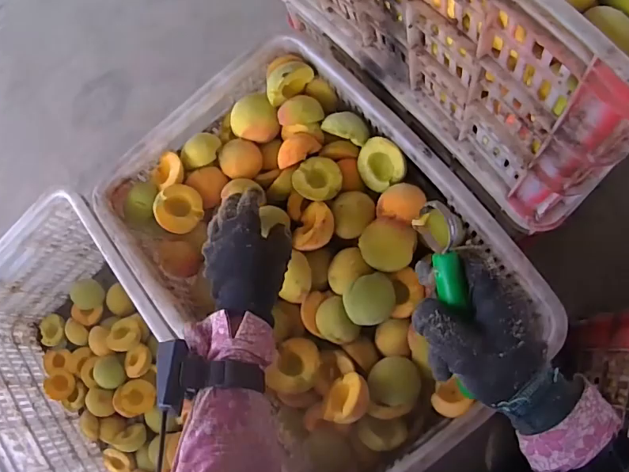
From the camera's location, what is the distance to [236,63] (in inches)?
24.40

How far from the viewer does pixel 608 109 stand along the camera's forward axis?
271 millimetres

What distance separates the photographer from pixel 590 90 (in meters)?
0.27

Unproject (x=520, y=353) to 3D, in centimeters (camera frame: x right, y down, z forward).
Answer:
(12.8, 6.9, 27.2)

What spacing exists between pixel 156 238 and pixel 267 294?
231mm

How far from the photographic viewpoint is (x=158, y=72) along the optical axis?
0.96m

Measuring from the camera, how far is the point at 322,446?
1.840ft

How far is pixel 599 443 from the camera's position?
0.834 feet

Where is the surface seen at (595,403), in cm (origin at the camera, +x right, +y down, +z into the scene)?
(18.8, 10.5, 26.6)

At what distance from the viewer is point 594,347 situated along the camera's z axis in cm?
61.7

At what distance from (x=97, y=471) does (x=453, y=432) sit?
2.044ft

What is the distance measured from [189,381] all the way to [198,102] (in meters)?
0.37

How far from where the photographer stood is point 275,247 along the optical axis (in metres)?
0.51

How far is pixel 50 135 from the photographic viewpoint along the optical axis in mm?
981

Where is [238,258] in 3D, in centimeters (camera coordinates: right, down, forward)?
(-7.7, 2.3, 49.1)
